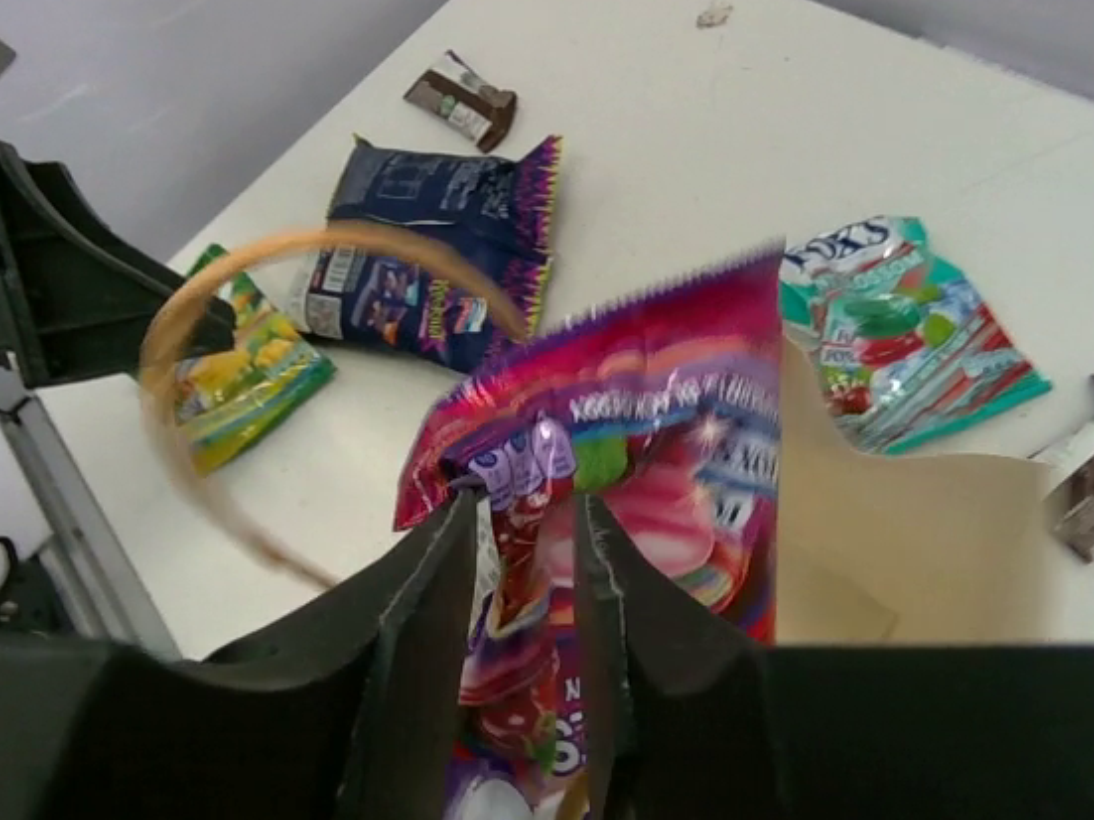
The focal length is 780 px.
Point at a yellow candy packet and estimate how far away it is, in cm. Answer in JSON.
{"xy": [235, 394], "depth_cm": 59.5}
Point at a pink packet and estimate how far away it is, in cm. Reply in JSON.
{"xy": [642, 406], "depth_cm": 16.0}
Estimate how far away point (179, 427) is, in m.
0.603
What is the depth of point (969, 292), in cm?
46.6
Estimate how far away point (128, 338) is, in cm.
34.9
